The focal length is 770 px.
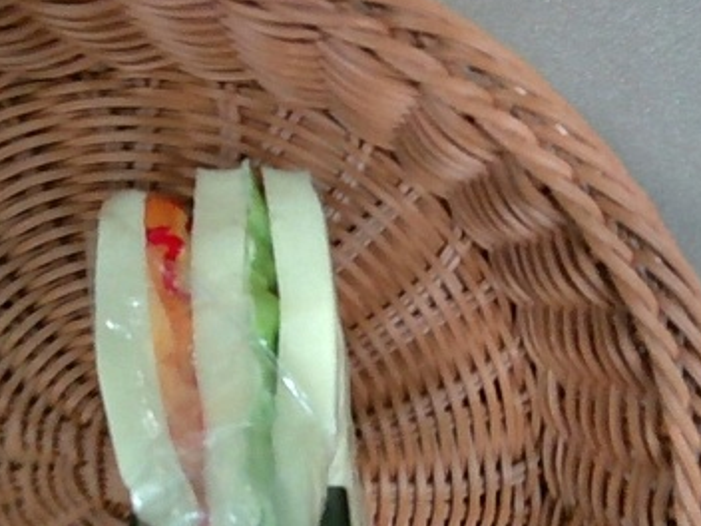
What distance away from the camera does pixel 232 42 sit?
17.1cm

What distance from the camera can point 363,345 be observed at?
0.678ft

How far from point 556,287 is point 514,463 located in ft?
0.197

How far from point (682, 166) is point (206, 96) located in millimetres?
125

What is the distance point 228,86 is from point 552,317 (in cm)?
9.7

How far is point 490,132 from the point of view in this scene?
0.152m

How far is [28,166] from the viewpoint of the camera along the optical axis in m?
0.201

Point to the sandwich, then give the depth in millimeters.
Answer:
(222, 351), 151 millimeters

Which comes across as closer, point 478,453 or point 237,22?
point 237,22

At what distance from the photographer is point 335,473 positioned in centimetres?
14.7

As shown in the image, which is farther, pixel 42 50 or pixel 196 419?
pixel 42 50

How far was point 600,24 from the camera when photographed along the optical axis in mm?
193

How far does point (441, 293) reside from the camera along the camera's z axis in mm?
200

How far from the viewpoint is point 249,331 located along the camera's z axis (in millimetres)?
153

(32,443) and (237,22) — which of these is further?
(32,443)

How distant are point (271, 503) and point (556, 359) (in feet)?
0.288

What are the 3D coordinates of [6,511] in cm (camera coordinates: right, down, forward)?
(-10.2, 7.3, 23.2)

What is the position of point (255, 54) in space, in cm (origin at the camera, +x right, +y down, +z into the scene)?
(-2.1, -4.7, 17.3)
